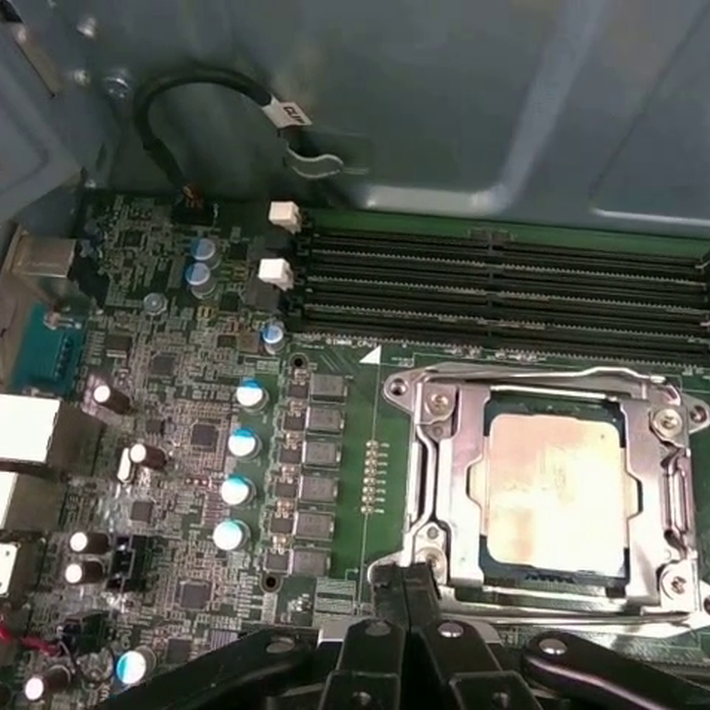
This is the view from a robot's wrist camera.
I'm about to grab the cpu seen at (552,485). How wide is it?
About 4.5 cm across.

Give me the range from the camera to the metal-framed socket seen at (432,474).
I'd estimate 17.3 cm.

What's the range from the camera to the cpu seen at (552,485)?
Its depth is about 16.9 cm.

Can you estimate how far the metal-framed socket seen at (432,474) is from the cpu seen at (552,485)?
That's roughly 3.5 cm.

